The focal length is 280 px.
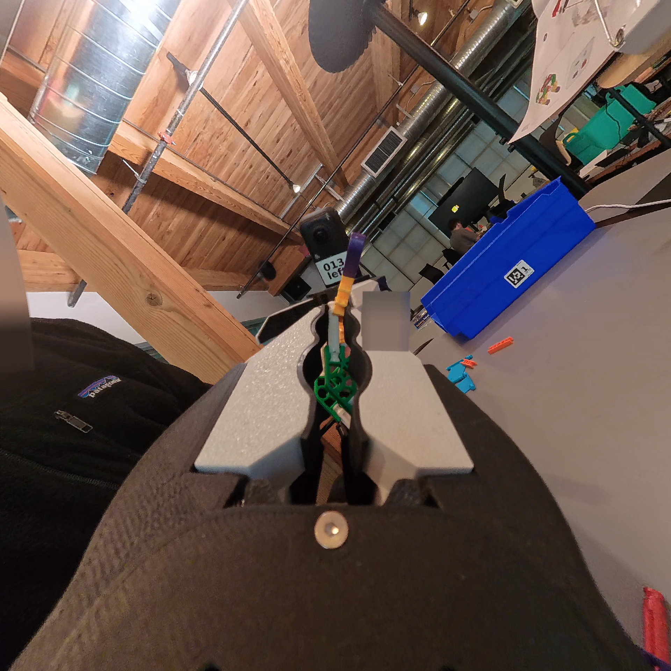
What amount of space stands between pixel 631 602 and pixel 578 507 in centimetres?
5.1

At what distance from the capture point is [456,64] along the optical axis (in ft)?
13.304

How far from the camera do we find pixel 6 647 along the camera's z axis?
0.152 m

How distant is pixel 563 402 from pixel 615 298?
0.141m

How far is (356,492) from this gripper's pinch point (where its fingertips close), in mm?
280

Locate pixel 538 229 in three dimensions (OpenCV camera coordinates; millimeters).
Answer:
(337, -176, 469)

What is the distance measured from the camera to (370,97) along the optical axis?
418.6 cm

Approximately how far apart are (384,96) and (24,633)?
17.955ft

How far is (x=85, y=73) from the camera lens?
3.719 ft

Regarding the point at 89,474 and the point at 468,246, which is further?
the point at 468,246

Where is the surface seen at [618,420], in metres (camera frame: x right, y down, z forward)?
(0.193, 0.058, 0.193)

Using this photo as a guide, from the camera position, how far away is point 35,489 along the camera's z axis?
0.666 ft

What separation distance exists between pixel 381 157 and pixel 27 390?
5049 mm

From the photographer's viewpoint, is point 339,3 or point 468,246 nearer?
point 339,3

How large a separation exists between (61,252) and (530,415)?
119.9 centimetres

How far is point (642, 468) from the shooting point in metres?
0.160

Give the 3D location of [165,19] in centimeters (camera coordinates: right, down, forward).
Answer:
(-70.3, -130.4, 116.1)

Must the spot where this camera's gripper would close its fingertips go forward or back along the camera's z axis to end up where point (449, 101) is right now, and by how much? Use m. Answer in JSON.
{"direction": "forward", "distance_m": 4.837}

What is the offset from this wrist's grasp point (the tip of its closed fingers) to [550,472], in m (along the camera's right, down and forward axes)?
(0.155, 0.113, 0.050)

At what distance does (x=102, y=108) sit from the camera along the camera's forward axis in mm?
1218

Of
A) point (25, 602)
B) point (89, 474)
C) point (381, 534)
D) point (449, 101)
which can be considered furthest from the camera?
point (449, 101)

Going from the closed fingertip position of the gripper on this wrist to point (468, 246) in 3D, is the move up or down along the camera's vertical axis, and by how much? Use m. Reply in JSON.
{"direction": "up", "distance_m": 1.353}

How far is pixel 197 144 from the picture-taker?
8.681 feet

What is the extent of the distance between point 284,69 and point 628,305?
305.7cm

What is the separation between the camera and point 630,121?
2142mm

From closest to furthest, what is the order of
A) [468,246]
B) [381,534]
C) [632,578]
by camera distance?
[381,534] → [632,578] → [468,246]

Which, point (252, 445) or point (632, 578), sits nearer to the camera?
point (252, 445)
